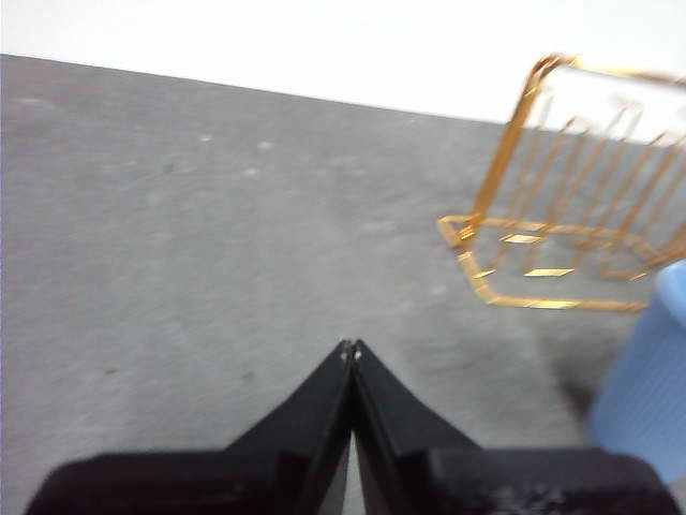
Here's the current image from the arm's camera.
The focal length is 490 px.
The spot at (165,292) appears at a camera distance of 326 mm.
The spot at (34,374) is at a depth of 258 mm.
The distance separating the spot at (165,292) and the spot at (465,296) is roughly 225 mm.
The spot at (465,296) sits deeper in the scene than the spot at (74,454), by 161 mm.
